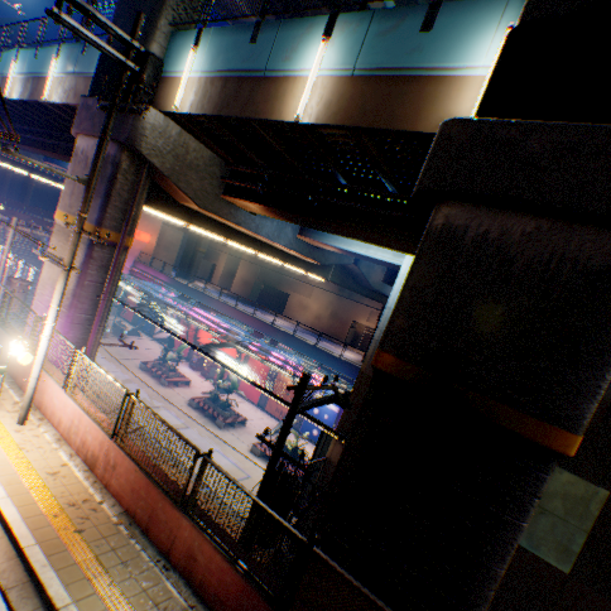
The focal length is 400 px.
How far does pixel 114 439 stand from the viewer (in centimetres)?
867

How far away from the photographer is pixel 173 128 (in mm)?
13854

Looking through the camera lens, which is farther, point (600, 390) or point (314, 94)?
point (314, 94)

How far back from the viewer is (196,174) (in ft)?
49.5

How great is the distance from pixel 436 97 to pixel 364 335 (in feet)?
159

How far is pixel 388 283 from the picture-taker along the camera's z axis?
30595 millimetres

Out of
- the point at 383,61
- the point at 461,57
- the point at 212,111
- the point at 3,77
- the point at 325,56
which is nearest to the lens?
the point at 461,57

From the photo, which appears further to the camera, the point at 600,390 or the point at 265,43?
the point at 265,43

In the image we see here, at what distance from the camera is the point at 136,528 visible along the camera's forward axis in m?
7.65

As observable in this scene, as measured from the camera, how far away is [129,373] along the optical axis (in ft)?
105

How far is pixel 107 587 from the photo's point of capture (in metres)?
6.18

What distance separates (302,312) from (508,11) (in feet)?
171

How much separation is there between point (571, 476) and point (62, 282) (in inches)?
636

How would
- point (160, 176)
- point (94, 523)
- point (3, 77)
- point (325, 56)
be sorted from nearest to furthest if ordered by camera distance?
point (94, 523) → point (325, 56) → point (160, 176) → point (3, 77)

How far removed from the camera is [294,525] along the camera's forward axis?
1077cm

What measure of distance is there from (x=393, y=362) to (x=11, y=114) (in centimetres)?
3000

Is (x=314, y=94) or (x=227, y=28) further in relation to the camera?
(x=227, y=28)

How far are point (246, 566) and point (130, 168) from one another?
41.0ft

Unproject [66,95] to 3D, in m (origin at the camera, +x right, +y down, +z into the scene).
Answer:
(-10.28, -8.95, 17.49)

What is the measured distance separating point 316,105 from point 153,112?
622cm

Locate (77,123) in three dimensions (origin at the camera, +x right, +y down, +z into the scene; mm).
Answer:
(-8298, -6580, 14774)

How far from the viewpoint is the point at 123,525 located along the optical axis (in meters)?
7.62

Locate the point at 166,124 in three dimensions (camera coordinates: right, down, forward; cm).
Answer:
(-465, -596, 1360)
